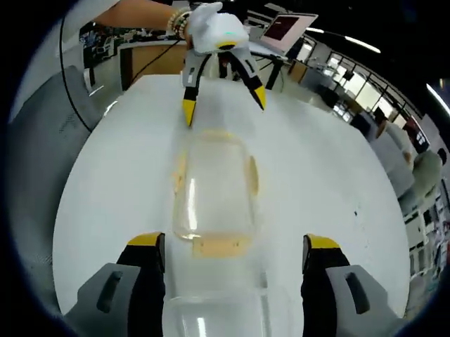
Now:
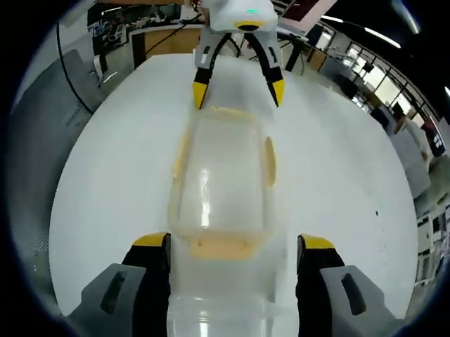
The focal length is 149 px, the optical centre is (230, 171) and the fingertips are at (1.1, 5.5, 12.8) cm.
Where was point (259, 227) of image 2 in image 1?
[248, 228]
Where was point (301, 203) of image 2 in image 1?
[283, 208]
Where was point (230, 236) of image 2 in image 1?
[224, 236]
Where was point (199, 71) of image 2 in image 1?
[187, 90]
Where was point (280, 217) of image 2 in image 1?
[266, 221]
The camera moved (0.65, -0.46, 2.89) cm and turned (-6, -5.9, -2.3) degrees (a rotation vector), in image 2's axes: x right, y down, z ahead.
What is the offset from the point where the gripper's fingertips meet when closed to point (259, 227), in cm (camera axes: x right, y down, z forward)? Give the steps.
In image 1: (248, 228)
Lens distortion: too large to triangulate
Depth ≈ 14.8 cm
Right of the camera ≈ 3.0 cm
Down from the camera ≈ 5.9 cm
Offset = (right, down, depth) − fingertips = (3.0, 5.9, 14.8) − (1.1, 5.5, 12.8) = (1.9, 0.4, 2.0) cm
Is that point where the fingertips would close? no
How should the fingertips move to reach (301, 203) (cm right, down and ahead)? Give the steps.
In image 1: (283, 208)
Lens distortion: small
Without the rotation = (283, 208) rotated by (6, 5.9, 2.3) degrees = (298, 195)
Parallax in y = 195 − 203 = -8 px, too small to triangulate
Depth ≈ 17.1 cm
Right of the camera ≈ 9.0 cm
Down from the camera ≈ 4.1 cm
Offset = (right, down, depth) − fingertips = (9.0, 4.1, 17.1) − (1.1, 5.5, 12.8) = (7.9, -1.4, 4.3) cm
Is that point where the fingertips would close? no
